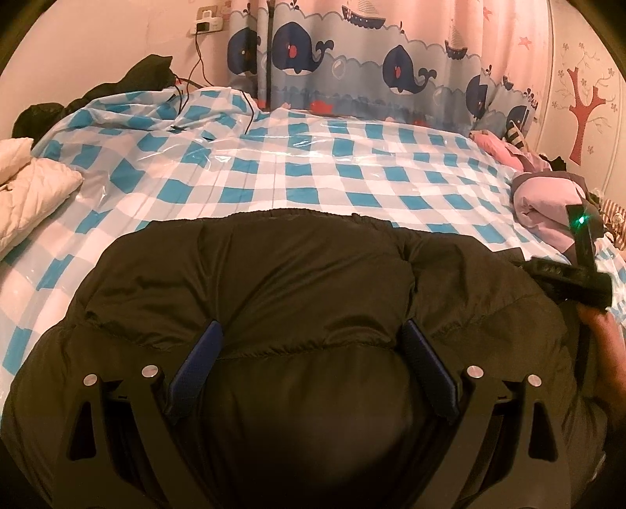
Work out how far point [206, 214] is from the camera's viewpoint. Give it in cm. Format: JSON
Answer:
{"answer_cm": 34.2}
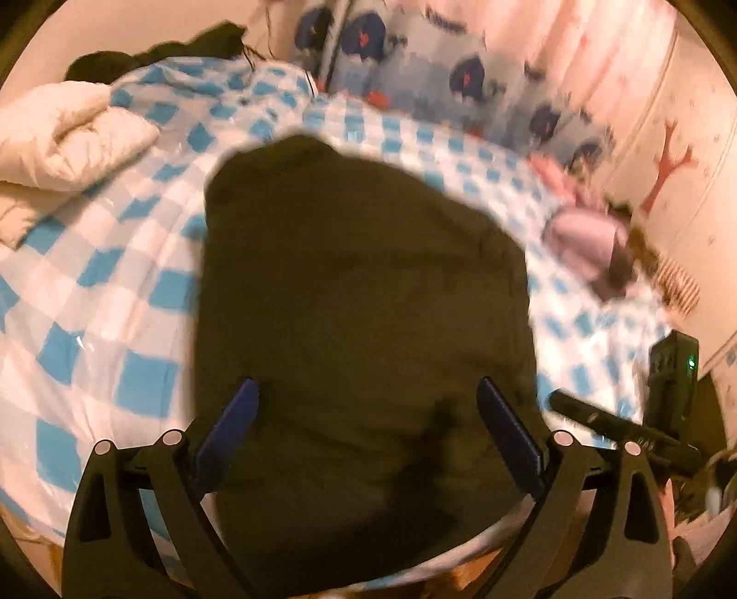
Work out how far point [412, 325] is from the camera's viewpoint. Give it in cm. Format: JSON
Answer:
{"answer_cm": 15.3}
